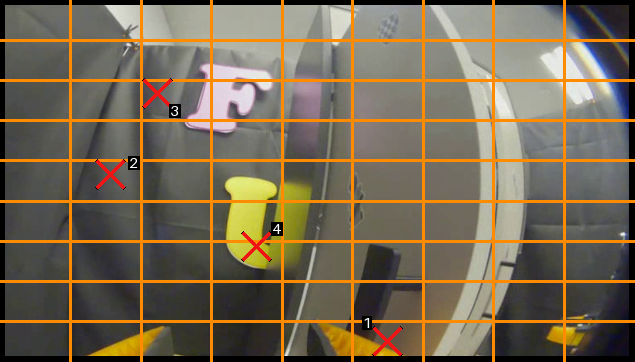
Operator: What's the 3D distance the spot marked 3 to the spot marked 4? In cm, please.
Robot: 82.8
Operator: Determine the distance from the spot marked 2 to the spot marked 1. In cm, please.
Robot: 100.7
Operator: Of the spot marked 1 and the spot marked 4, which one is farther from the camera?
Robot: spot marked 4
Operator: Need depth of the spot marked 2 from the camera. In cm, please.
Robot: 74.2
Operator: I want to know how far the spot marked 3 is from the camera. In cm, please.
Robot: 90.0
